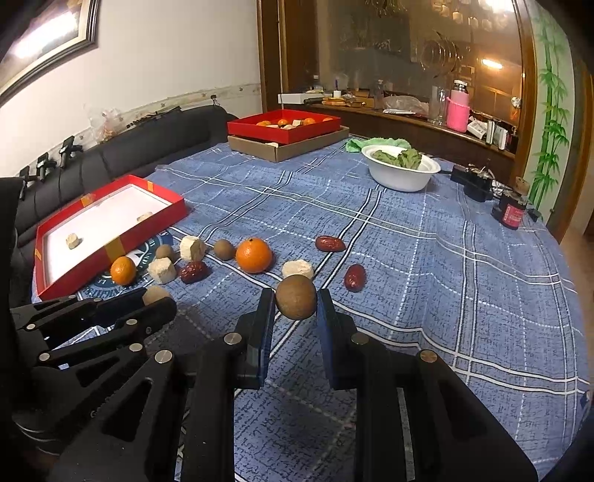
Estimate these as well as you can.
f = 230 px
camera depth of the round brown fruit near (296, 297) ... 4.4 inches
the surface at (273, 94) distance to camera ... 52.4 inches
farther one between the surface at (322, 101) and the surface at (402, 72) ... the surface at (322, 101)
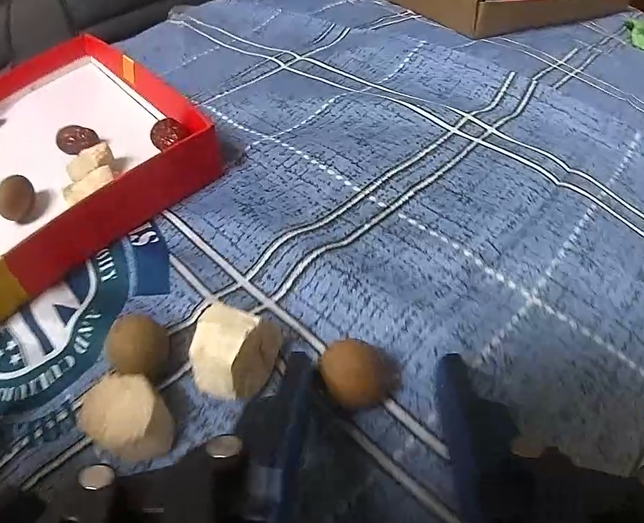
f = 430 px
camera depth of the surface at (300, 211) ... 7.4 inches
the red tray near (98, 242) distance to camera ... 7.1 inches
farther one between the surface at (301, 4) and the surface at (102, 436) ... the surface at (301, 4)
